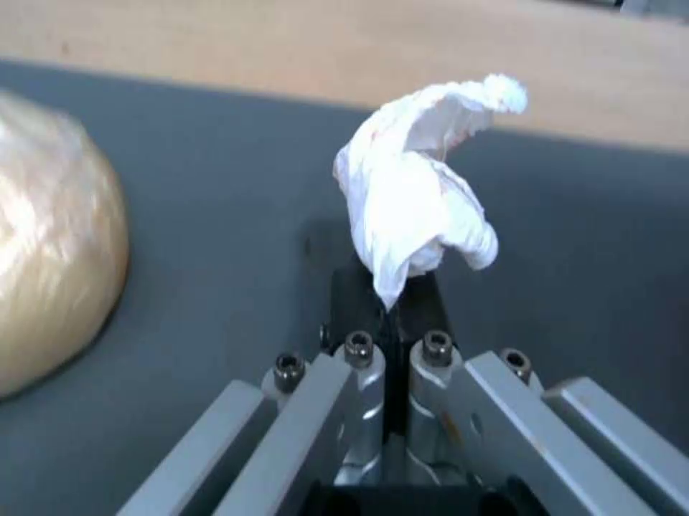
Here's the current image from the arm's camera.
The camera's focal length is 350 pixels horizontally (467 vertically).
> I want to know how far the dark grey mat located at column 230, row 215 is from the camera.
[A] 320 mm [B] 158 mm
B
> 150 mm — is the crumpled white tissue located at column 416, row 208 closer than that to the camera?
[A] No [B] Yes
B
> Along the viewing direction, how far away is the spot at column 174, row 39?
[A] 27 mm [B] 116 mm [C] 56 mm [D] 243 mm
D
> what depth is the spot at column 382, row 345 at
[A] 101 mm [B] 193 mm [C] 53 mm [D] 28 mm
A
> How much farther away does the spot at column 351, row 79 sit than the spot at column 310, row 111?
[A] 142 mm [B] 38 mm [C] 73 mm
B
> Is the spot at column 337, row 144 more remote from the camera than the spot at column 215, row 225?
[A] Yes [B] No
A
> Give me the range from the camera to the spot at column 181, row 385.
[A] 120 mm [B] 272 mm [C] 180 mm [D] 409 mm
A
